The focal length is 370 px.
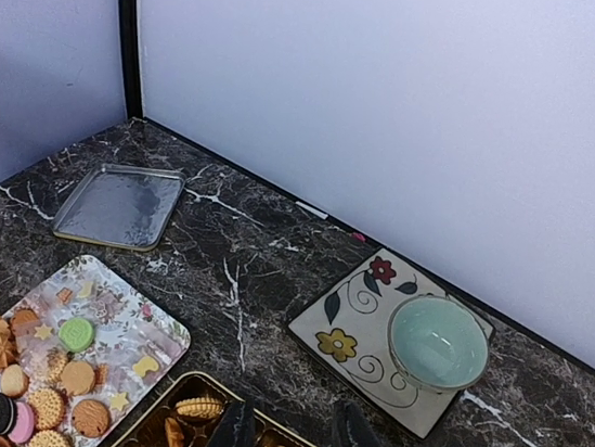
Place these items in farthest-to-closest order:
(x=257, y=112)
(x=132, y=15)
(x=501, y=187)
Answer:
(x=132, y=15)
(x=257, y=112)
(x=501, y=187)

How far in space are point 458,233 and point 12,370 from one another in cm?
60.0

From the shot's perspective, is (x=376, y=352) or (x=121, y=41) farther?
(x=121, y=41)

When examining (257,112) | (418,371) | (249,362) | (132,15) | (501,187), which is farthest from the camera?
(132,15)

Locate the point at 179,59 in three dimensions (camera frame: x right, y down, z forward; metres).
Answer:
(-0.230, -0.322, 0.655)

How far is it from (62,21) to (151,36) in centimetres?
19.4

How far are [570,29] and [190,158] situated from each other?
2.070 ft

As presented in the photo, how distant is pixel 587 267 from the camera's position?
15.44 inches

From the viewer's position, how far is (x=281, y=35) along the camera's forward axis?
1.663 feet

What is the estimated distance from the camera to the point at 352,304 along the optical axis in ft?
1.508

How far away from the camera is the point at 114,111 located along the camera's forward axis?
0.775m

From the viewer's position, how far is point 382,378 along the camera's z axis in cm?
38.5

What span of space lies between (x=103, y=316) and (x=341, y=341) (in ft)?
0.940

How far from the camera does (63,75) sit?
2.019 feet

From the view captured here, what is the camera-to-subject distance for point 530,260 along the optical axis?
17.50 inches

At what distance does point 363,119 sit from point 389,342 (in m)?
0.304

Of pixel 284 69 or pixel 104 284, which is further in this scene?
pixel 284 69

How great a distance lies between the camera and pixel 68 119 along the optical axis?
2.226 ft

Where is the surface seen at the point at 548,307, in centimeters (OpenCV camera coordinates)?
(37.3, 12.3, 45.4)

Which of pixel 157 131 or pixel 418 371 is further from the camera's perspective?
pixel 157 131

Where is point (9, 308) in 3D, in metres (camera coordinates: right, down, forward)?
(-0.377, 0.110, 0.375)

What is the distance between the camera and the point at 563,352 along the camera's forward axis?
442mm

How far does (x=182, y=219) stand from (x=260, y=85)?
0.250 meters
